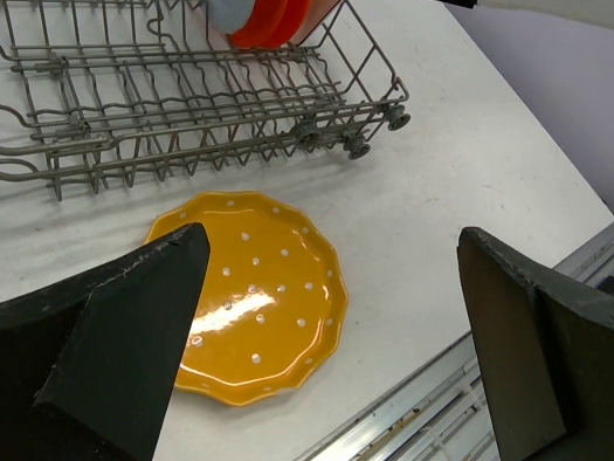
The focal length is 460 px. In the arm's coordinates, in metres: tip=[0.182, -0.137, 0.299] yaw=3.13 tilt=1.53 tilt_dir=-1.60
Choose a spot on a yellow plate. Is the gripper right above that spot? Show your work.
Yellow plate: at (274, 300)
Where the gripper would land: (182, 403)
Offset right in the picture: about 0.062 m
Offset up in the picture: about 0.094 m
Picture right, in the arm's axes = (cos(yaw), sin(yaw)) = (cos(3.13), sin(3.13)) = (-1.000, 0.012)
Picture up, in the arm's axes = (-sin(yaw), cos(yaw)) = (-0.012, -1.000)
Move = offset right * picture right + offset up * picture up = 0.062 * (-1.000, 0.012) + 0.094 * (-0.012, -1.000) = (-0.063, -0.093) m
New position = tip + move = (0.182, -0.137) + (-0.063, -0.093) = (0.119, -0.230) m
Length of the move = sqrt((-0.063)^2 + (-0.093)^2) = 0.112 m
Lined up (within 0.02 m)? 0.112 >= 0.02, so no
